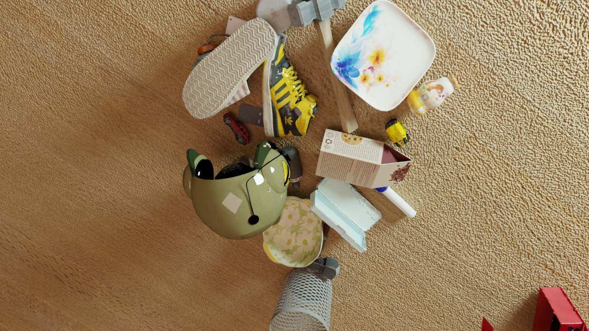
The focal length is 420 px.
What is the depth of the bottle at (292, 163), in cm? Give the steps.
Opposite edges: (286, 146), (298, 188)
True span across the line of sight: about 11.0 cm
Span in the image = sqrt((298 - 286)^2 + (188 - 146)^2) = 44 px
Distance = focal length * true span / span in the image = 420 * 11.0 / 44 = 105.0 cm
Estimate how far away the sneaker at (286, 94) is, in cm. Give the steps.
Opposite edges: (280, 38), (279, 137)
True span across the line of sight: about 22.1 cm
Span in the image = sqrt((280 - 279)^2 + (137 - 38)^2) = 99 px
Distance = focal length * true span / span in the image = 420 * 22.1 / 99 = 93.8 cm
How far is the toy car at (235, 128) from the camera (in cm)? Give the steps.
Opposite edges: (226, 113), (246, 144)
True span across the line of sight: about 9.2 cm
Span in the image = sqrt((246 - 226)^2 + (144 - 113)^2) = 37 px
Distance = focal length * true span / span in the image = 420 * 9.2 / 37 = 104.4 cm
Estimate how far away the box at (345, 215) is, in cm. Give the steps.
Opposite edges: (310, 194), (366, 242)
True span across the line of sight: about 18.3 cm
Span in the image = sqrt((366 - 310)^2 + (242 - 194)^2) = 74 px
Distance = focal length * true span / span in the image = 420 * 18.3 / 74 = 103.9 cm
